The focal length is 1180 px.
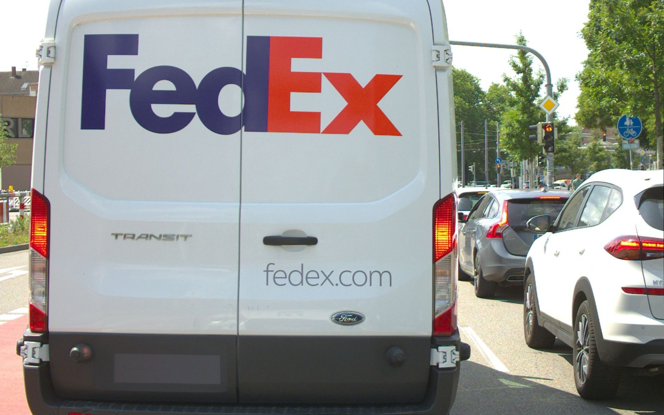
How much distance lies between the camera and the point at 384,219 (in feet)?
17.0

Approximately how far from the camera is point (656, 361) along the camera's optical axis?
7686mm

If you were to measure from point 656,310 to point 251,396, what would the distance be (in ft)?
11.3

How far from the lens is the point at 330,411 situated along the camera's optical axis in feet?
16.9

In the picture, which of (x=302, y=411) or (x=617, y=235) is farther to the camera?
(x=617, y=235)

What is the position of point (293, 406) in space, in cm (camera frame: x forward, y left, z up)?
(509, 16, -87)

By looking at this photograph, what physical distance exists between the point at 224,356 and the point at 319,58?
136cm

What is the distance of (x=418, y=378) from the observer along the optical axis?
16.8 ft

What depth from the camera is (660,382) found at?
8181 mm

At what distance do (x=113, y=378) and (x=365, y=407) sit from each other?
44.0 inches

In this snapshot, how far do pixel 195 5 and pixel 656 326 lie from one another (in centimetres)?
395

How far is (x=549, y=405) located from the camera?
331 inches

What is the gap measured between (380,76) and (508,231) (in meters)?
10.3

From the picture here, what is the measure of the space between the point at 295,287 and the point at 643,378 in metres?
3.95

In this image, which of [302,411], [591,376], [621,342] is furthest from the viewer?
[591,376]

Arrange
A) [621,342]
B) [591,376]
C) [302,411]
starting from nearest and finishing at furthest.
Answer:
1. [302,411]
2. [621,342]
3. [591,376]

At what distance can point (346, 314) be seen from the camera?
5.13 metres

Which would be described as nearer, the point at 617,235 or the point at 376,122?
the point at 376,122

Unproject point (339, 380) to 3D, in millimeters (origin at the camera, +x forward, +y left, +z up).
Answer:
(5128, -41, -764)

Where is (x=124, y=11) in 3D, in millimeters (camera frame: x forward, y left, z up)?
(5234, 906, 840)

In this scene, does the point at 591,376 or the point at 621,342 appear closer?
the point at 621,342

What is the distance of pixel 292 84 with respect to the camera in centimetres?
523

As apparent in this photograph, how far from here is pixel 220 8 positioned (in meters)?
5.23
